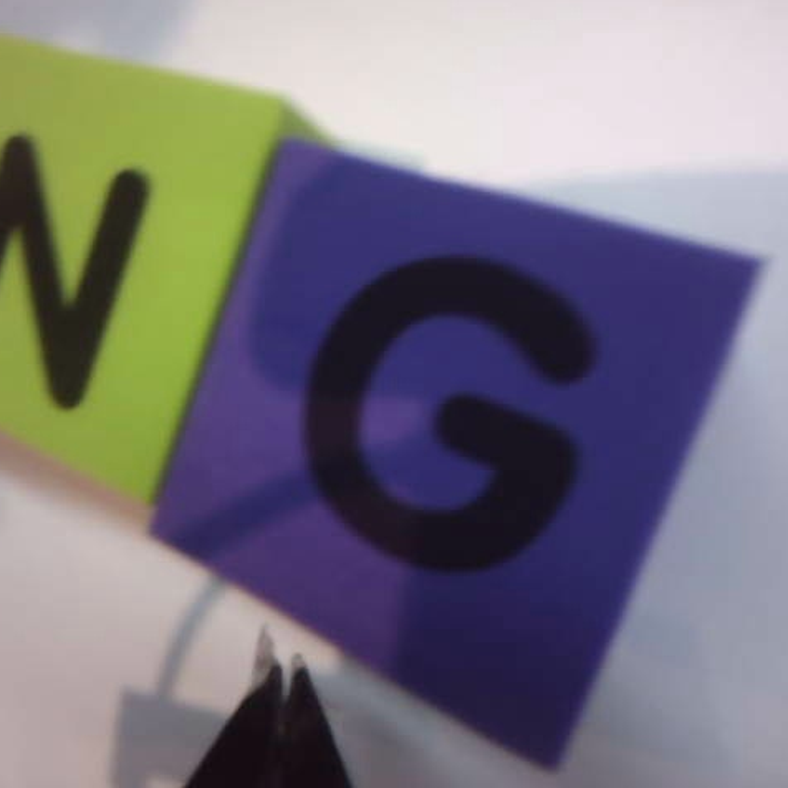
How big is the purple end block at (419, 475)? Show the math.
True span ≈ 4.9 cm
Edge pixels: (354, 654), (521, 201)
Span in pixels = sqrt((521 - 354)^2 + (654 - 201)^2) = 483 px
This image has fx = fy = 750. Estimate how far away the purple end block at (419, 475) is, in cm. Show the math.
Distance from the camera = focal length * true span / span in pixels = 750 * 4.9 / 483 = 7.6 cm
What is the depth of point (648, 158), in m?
0.12
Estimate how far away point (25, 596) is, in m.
0.16
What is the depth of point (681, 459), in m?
0.07
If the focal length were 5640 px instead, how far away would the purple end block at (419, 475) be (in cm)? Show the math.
Distance from the camera = focal length * true span / span in pixels = 5640 * 4.9 / 483 = 57.2 cm
